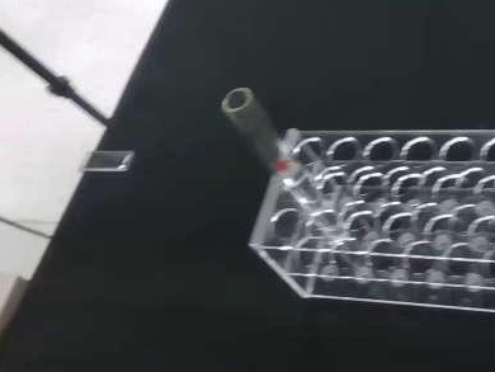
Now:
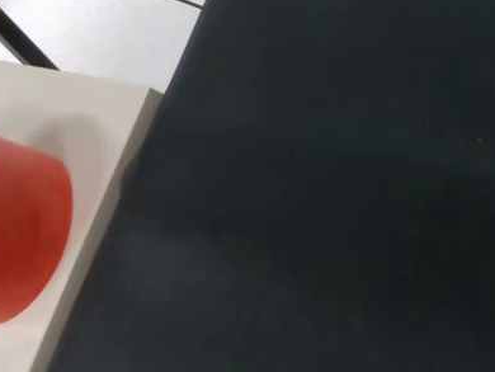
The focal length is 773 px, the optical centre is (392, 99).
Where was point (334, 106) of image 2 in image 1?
[157, 274]
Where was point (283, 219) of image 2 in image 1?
[121, 349]
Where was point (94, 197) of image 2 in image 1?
out of view
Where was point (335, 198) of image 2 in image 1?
[157, 331]
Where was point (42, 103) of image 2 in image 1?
out of view
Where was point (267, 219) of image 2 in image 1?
[109, 350]
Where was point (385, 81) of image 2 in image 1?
[191, 256]
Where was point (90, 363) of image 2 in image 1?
out of view
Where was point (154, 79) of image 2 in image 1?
out of view
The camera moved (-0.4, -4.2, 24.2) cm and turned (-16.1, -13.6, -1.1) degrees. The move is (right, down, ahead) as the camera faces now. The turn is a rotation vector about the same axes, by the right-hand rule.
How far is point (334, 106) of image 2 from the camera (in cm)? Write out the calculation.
In image 1: (157, 274)
Lens distortion: small
Without the rotation = (157, 274) rotated by (16.1, 13.6, 1.1) degrees = (350, 48)
Disparity in y = 48 − 106 = -58 px
Pixels from centre = 48 − 99 = -51 px
Depth = (focal length × move down − pixels from centre × move ahead) / disparity = (773 × (-4.2) − (-51) × 24.2) / (-58) = (-3246.6 − (-1234.2)) / (-58) = -2012.4 / (-58) = 34.7 cm
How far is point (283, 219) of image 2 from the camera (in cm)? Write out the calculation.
In image 1: (121, 349)
Lens distortion: small
Without the rotation = (121, 349) rotated by (16.1, 13.6, 1.1) degrees = (321, 113)
Disparity in y = 113 − 219 = -106 px
Pixels from centre = 113 − 99 = 14 px
Depth = (focal length × move down − pixels from centre × move ahead) / disparity = (773 × (-4.2) − 14 × 24.2) / (-106) = (-3246.6 − 338.8) / (-106) = -3585.4 / (-106) = 33.8 cm
